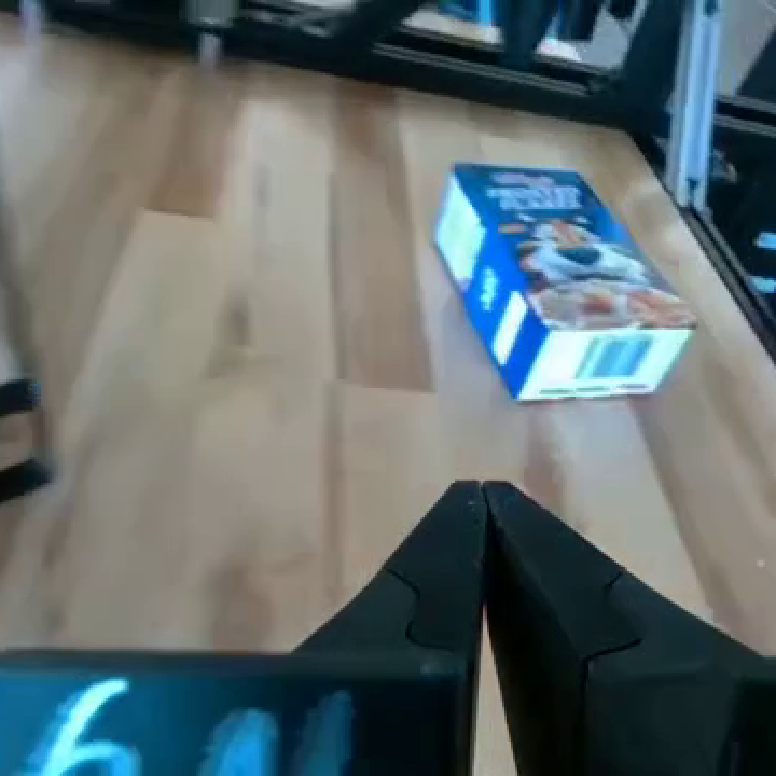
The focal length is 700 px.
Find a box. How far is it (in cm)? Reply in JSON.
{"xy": [580, 315], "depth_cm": 27.6}
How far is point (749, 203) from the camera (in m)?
0.57
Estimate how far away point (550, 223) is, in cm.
31.9
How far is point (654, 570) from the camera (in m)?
0.24
